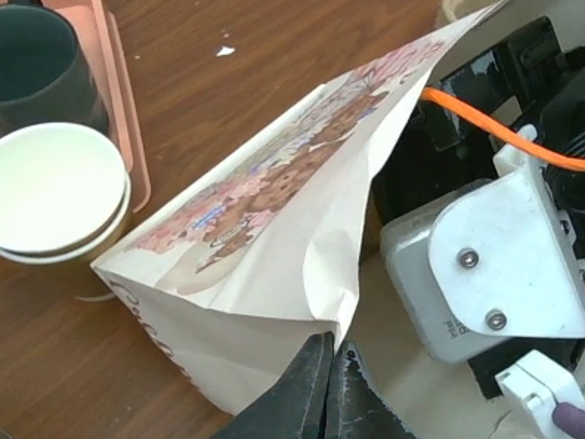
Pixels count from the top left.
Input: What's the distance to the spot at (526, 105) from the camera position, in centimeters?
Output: Approximately 22 centimeters
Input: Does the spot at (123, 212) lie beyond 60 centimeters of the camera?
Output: No
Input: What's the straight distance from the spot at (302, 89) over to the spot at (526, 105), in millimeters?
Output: Approximately 328 millimeters
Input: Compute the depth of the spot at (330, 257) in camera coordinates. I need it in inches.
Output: Approximately 6 inches
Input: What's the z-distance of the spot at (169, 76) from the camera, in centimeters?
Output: Approximately 54 centimeters
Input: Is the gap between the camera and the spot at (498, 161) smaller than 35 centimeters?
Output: Yes
